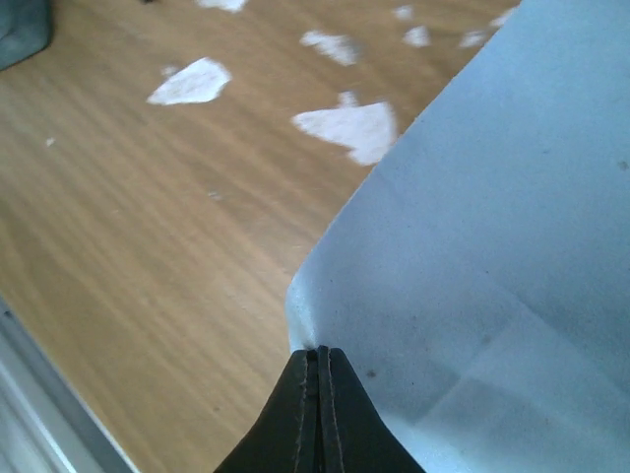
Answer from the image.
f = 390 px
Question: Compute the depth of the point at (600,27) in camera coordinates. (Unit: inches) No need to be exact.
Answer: 3 in

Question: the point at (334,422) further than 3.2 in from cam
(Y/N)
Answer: N

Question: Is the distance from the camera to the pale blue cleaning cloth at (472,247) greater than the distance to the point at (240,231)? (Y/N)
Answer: N

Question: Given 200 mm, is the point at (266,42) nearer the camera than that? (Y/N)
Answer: Y

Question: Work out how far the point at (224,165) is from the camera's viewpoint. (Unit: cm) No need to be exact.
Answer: 14 cm

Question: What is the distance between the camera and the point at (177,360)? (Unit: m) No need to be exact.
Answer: 0.15 m

